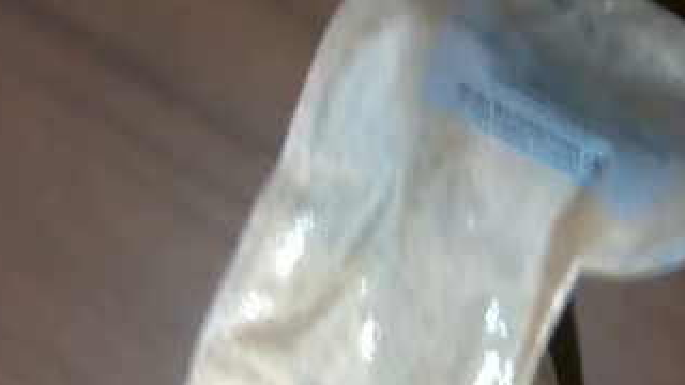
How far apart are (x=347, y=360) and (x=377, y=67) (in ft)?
0.30

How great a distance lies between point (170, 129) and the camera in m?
0.26

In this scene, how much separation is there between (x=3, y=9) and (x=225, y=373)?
14.6cm

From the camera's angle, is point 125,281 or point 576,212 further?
point 125,281

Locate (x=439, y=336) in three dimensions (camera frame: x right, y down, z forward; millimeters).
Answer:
(29, 43, 203)

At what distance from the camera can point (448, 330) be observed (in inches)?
7.91

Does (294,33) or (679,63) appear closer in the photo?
(679,63)

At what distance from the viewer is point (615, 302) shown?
23.1 cm

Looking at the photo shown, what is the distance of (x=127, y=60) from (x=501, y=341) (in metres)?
0.16

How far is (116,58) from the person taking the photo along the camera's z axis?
0.844 ft

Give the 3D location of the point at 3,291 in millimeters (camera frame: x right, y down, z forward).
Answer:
(-126, 38, 281)

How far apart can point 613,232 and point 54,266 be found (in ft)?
0.67

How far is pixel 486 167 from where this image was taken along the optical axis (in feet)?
0.62

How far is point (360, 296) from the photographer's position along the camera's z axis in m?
0.22

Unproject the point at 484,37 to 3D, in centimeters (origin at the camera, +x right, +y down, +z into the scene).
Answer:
(4.0, -4.3, 19.5)

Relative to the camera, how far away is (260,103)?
0.815 feet

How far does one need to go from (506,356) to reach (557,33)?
96 millimetres

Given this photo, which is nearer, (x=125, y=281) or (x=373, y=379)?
(x=373, y=379)

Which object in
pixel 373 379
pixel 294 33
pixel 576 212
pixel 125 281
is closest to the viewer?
pixel 576 212

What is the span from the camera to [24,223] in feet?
0.90

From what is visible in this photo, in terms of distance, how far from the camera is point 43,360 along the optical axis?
0.28 metres

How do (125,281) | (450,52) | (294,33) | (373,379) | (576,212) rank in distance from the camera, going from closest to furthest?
(576,212) < (450,52) < (373,379) < (294,33) < (125,281)

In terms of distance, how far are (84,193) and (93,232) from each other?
14 millimetres
